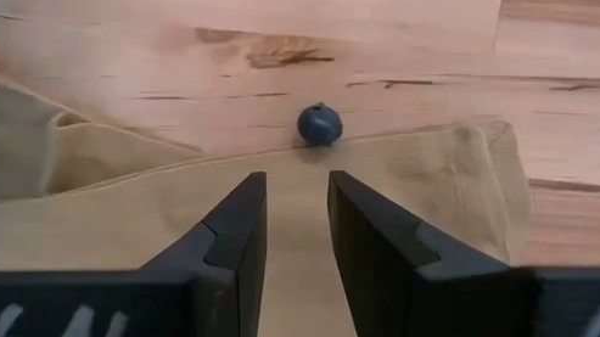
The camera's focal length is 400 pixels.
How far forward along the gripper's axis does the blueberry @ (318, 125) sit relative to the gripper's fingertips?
32 millimetres
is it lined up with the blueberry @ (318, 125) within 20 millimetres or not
yes
